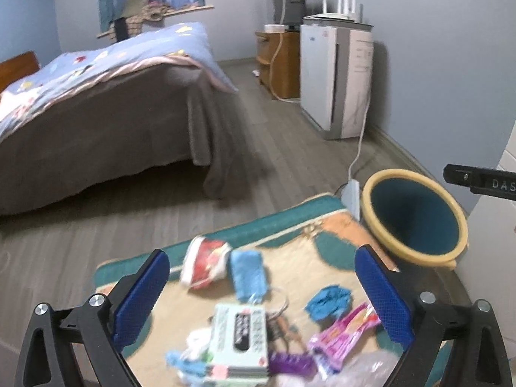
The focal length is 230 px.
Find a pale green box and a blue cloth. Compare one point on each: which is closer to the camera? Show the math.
Pale green box: at (240, 341), depth ≈ 23.7 cm
Blue cloth: at (248, 275), depth ≈ 33.3 cm
Comparison: 23.7 < 33.3
Closer to the camera: pale green box
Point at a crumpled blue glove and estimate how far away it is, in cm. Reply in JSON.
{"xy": [327, 301], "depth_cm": 28.2}
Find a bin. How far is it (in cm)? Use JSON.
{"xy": [414, 217], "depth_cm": 51.2}
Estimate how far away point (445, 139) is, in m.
0.662
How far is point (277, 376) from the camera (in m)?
0.214
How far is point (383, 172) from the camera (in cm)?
48.0
